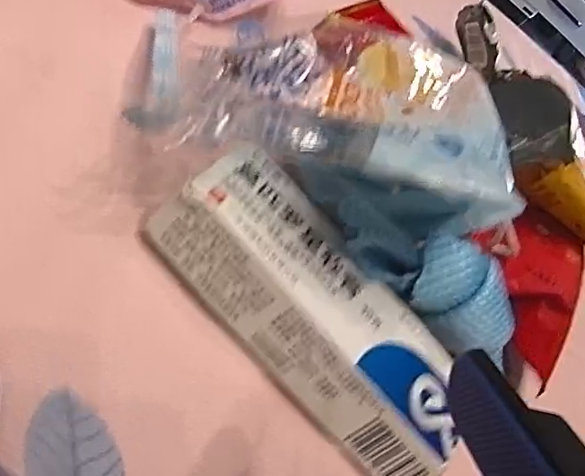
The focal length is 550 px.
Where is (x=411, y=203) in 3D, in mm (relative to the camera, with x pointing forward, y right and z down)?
(205, 45, -13)

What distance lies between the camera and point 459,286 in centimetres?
20.6

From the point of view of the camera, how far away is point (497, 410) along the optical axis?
0.10 m

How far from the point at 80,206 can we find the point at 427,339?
134 millimetres

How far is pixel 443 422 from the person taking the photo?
7.43 inches

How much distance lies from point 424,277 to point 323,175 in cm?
5.3

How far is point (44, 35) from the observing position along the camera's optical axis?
18.6 centimetres

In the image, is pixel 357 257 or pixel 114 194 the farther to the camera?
pixel 357 257

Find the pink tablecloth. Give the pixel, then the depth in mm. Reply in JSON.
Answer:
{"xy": [28, 125], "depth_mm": 167}

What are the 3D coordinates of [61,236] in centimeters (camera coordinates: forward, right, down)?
(15.9, -7.1, 0.0)

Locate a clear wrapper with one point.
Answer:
(288, 81)

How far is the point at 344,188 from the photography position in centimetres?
18.8

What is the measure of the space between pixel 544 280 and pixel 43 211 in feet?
0.71

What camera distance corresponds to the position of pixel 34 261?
0.15m

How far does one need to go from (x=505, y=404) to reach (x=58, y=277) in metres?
0.12

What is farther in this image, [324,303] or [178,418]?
[324,303]

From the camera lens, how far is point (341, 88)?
0.571 ft

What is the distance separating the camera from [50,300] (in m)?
0.15

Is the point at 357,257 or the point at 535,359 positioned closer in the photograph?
the point at 357,257
